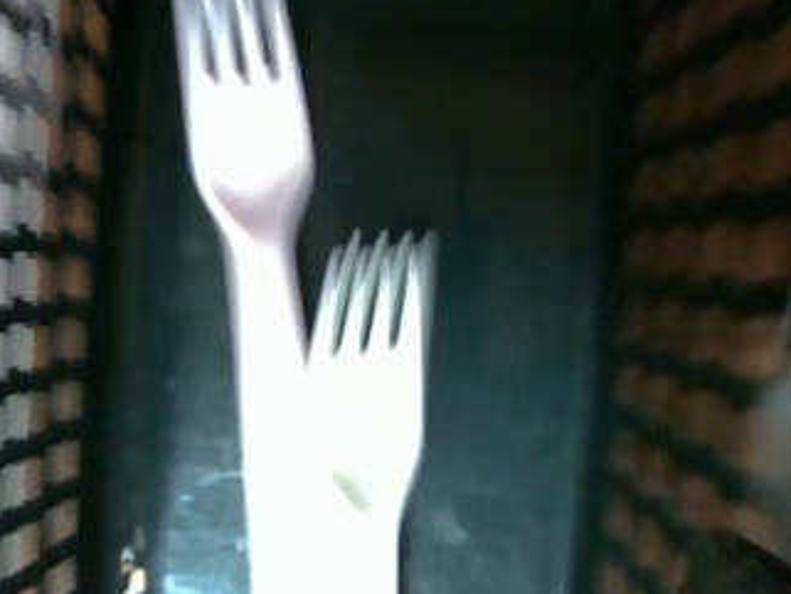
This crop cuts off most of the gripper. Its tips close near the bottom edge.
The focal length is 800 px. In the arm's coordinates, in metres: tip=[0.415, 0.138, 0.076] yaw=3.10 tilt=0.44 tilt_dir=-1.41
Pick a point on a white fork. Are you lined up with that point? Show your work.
White fork: at (373, 311)
Where the gripper would land: (361, 458)
Gap right in the image ≈ 0.003 m
Gap up in the image ≈ 0.031 m
Image right, in the arm's axes = (cos(yaw), sin(yaw)) = (cos(3.10), sin(3.10)) = (-0.999, 0.042)
Image up, in the arm's axes = (-sin(yaw), cos(yaw)) = (-0.042, -0.999)
Move = gap right × image right + gap up × image up = 0.003 × (-0.999, 0.042) + 0.031 × (-0.042, -0.999) = (-0.004, -0.031) m
Goal = tip + move = (0.415, 0.138) + (-0.004, -0.031) = (0.411, 0.107) m
Length of the move = √((-0.004)² + (-0.031)²) = 0.031 m
Lined up (within 0.02 m)? 0.031 ≥ 0.02, so no
